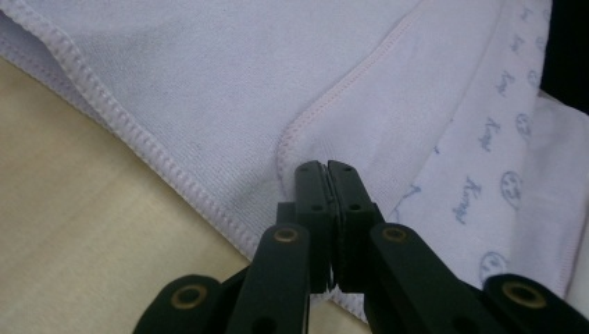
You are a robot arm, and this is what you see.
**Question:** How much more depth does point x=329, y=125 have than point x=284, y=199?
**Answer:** around 2.7 centimetres

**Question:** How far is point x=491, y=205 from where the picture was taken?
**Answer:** around 16.2 centimetres

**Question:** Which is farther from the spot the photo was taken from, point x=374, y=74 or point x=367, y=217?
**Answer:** point x=374, y=74

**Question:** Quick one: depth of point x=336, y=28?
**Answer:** around 17.0 centimetres

